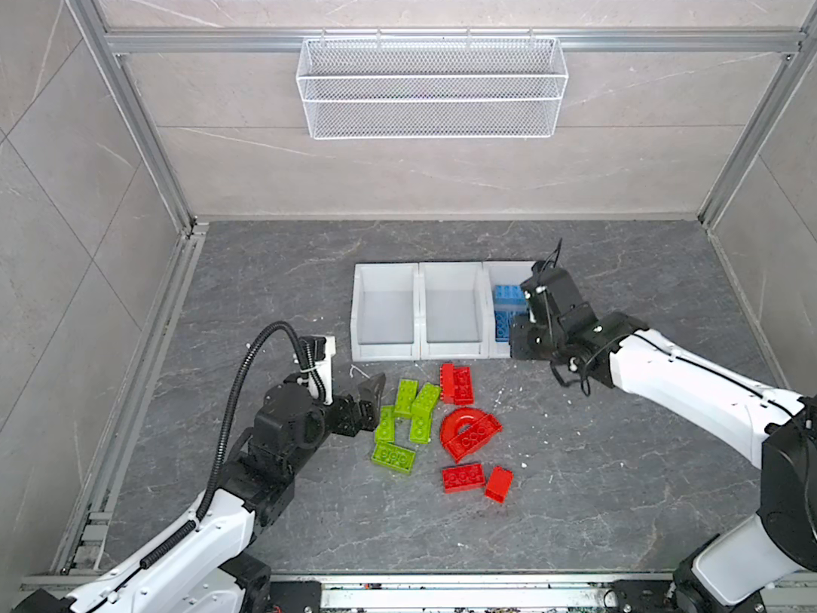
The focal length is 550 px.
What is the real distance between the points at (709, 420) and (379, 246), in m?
0.782
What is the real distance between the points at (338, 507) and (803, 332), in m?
0.864
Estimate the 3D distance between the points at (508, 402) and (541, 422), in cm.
6.4
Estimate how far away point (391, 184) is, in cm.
119.3
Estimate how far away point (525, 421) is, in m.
0.928
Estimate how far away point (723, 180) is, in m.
1.183
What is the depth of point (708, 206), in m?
1.246
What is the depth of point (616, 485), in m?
0.867
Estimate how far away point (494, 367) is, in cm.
99.7
